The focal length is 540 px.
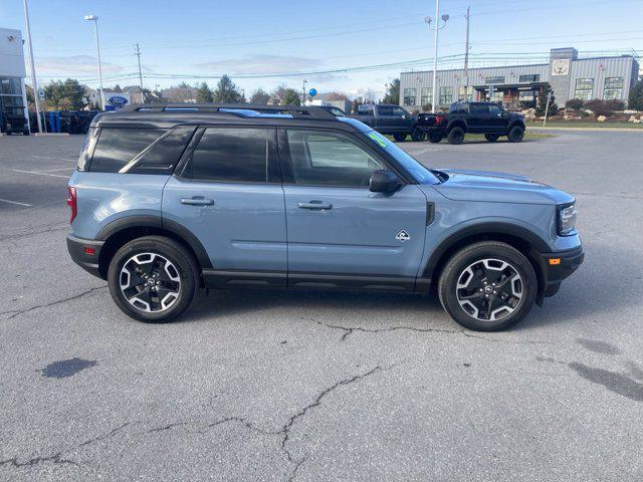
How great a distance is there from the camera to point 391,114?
28.1 m

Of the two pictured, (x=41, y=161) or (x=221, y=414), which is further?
(x=41, y=161)

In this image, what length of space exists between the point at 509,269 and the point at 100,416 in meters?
3.20

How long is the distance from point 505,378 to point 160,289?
284 centimetres

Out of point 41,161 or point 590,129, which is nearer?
point 41,161

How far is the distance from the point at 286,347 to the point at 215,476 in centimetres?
154

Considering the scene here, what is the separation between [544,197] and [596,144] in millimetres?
25023

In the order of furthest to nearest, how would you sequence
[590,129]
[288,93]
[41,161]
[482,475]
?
[288,93]
[590,129]
[41,161]
[482,475]

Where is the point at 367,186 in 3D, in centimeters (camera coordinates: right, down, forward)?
(37, -44, 439)

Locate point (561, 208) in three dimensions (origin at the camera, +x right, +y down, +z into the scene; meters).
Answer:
(1.95, -0.27, 4.41)

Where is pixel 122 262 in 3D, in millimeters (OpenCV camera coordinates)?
(-1683, 182, 4570)

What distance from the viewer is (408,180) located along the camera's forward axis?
4.41 metres

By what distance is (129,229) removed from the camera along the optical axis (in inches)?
181

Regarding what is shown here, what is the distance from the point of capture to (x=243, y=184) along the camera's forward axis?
448 centimetres

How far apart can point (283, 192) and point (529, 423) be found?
2.44m

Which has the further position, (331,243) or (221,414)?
(331,243)

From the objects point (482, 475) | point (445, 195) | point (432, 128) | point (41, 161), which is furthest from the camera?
point (432, 128)

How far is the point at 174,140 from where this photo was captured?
4.57 metres

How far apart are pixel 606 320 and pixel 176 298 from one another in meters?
3.76

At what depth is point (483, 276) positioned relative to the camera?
4445 millimetres

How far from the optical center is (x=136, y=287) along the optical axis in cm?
462

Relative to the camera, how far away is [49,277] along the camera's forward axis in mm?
5879

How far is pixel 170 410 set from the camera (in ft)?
11.0
